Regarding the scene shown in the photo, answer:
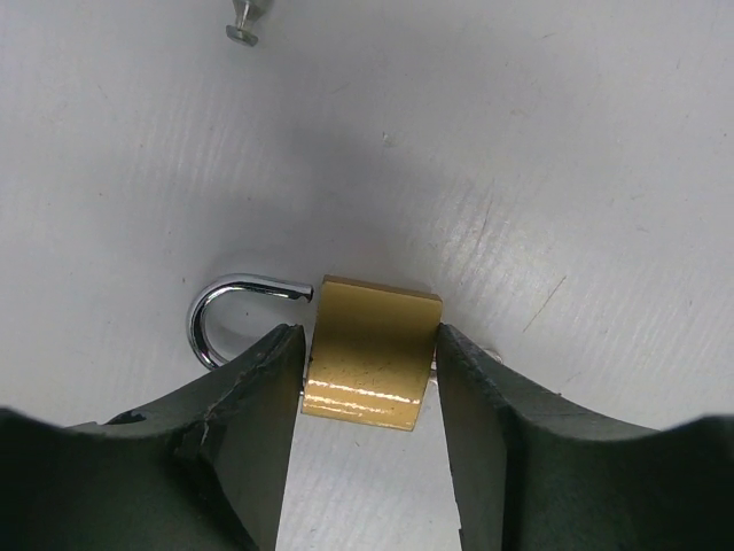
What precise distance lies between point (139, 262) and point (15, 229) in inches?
1.63

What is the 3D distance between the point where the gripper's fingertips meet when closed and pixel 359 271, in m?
0.022

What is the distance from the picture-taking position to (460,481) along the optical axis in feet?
0.349

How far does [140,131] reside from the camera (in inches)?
5.57

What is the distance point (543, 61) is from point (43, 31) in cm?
15.3

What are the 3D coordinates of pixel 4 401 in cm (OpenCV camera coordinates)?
(-13.2, 4.4, 16.2)

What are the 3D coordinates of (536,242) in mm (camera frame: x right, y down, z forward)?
(57, -13, 153)

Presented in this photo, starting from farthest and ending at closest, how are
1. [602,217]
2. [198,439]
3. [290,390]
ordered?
[602,217], [290,390], [198,439]

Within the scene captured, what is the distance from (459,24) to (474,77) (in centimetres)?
1.6

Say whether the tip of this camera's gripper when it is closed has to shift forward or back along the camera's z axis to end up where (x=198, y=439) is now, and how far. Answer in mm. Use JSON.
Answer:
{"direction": "back", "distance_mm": 87}

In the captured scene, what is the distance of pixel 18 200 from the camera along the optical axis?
0.477 ft

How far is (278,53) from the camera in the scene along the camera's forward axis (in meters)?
0.137

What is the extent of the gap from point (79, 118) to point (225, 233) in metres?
0.057

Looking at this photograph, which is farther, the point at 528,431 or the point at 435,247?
the point at 435,247

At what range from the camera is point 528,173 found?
0.484 feet

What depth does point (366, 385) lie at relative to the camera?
0.145 metres

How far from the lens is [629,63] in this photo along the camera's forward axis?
140 mm

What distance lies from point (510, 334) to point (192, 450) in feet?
0.411

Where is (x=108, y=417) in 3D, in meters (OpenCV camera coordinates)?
(-0.096, 0.051, 0.165)

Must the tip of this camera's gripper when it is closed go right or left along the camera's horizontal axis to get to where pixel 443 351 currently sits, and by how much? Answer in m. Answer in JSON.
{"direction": "right", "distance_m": 0.022}

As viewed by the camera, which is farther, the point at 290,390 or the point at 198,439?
the point at 290,390

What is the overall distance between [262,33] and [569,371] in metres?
0.155

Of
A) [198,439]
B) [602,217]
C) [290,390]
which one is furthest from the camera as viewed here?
[602,217]

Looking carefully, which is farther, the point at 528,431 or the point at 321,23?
the point at 321,23

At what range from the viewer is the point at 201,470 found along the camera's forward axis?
2.50 inches

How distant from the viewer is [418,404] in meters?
0.148

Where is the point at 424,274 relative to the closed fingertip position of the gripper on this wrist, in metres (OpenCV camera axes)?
(0.020, -0.020, 0.005)
